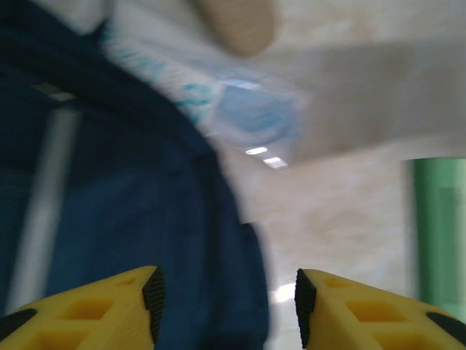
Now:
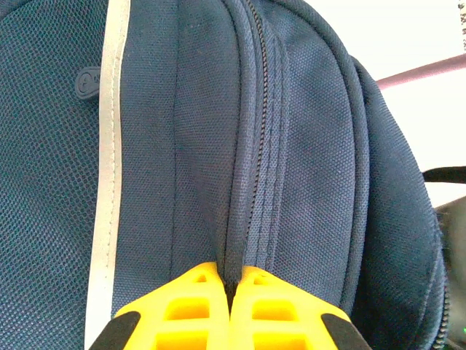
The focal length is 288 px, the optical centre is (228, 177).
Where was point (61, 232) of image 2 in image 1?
out of view
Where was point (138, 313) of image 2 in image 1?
on the gripper
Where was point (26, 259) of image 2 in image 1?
out of view
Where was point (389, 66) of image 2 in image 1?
out of view
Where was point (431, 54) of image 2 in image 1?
out of view
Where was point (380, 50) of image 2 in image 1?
out of view
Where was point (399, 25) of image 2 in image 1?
out of view
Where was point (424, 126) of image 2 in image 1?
out of view
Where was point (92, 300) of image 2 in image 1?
out of view
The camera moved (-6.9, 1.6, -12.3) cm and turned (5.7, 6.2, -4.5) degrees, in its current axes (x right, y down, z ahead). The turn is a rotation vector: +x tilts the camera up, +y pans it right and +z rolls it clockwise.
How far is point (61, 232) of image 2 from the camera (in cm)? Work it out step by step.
Same point in image 1: out of view, so can't triangulate
Estimated depth ≈ 12.2 cm
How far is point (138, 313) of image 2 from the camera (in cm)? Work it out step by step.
Same point in image 1: it moves with the camera, so can't triangulate
Estimated depth ≈ 6.3 cm
